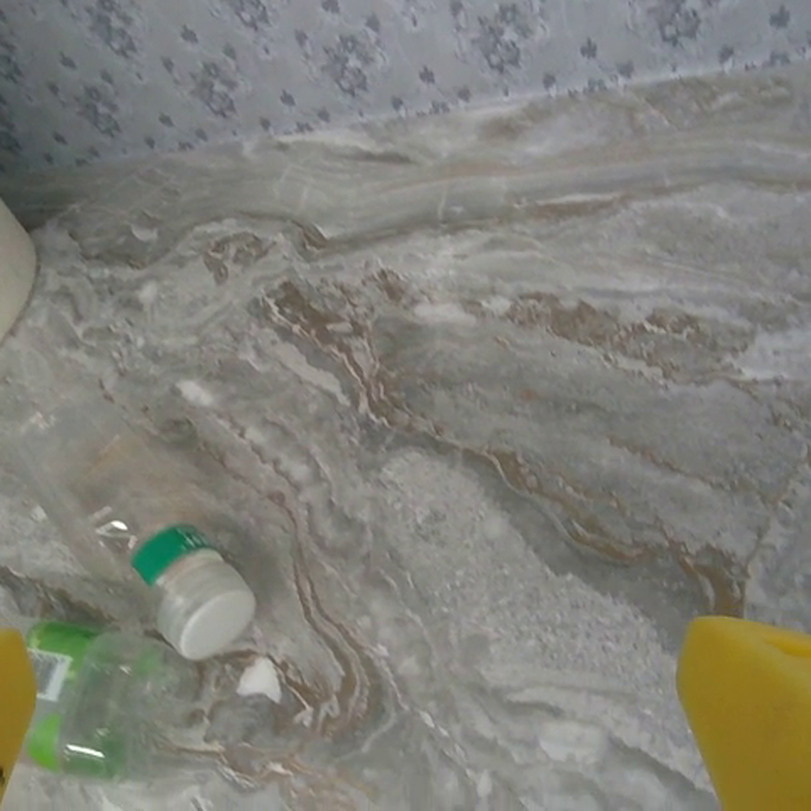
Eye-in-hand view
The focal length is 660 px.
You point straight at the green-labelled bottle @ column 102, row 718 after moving 0.10 m to the left and 0.14 m down.
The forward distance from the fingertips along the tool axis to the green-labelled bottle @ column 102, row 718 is 0.11 m.
